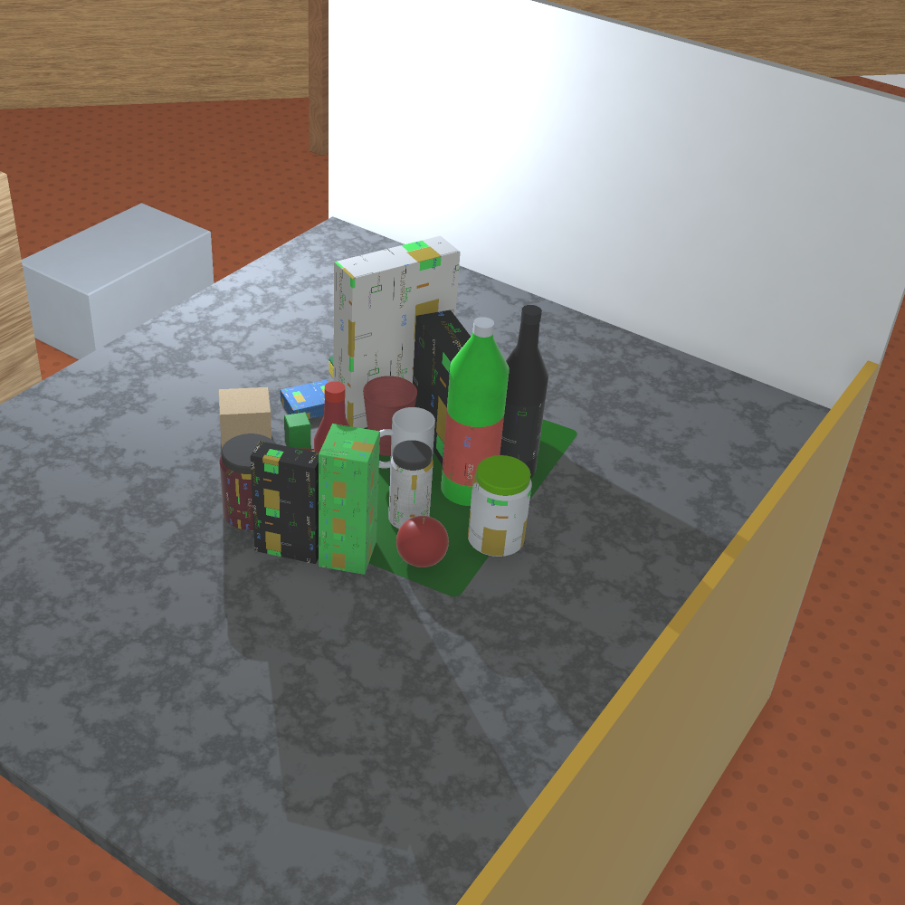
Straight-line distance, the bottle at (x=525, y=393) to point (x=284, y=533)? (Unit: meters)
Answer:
0.42 m.
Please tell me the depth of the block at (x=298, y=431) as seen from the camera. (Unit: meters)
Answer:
1.98 m.
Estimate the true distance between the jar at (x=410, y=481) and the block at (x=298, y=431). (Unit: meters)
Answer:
0.27 m.
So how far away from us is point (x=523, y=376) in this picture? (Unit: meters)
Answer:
1.87 m.
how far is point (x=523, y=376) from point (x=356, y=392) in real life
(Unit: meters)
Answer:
0.31 m.
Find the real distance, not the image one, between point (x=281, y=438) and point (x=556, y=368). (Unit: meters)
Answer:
0.54 m.
